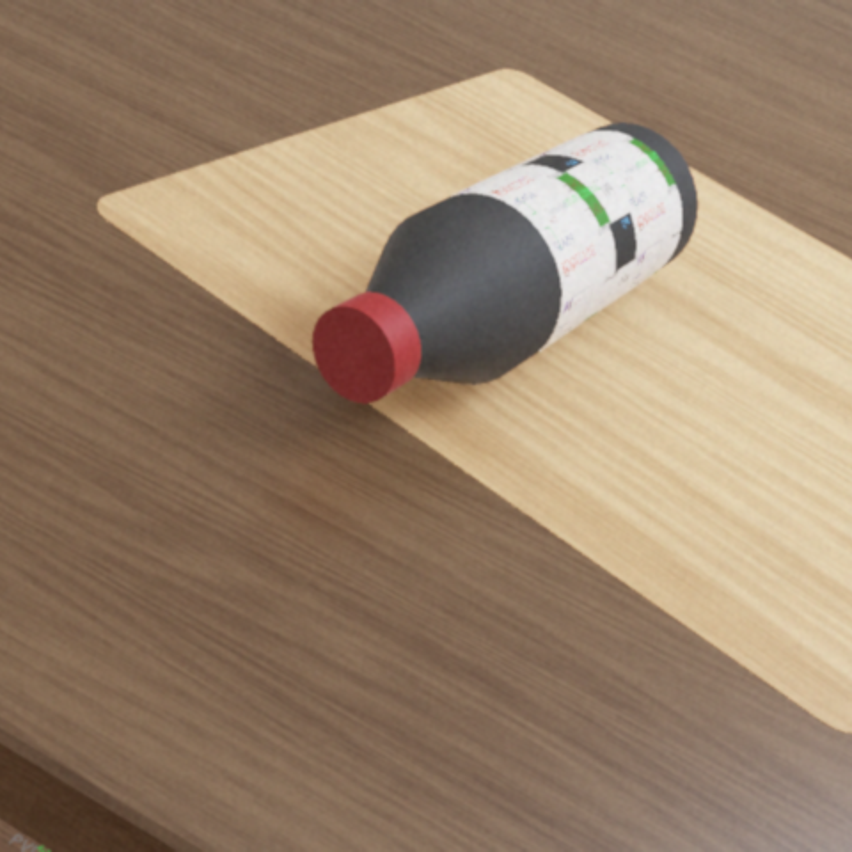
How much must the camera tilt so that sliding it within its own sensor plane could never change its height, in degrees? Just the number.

54

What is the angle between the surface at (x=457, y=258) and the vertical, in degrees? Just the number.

64

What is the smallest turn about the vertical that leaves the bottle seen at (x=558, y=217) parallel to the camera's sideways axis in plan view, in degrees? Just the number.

55

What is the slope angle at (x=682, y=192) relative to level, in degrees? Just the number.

50

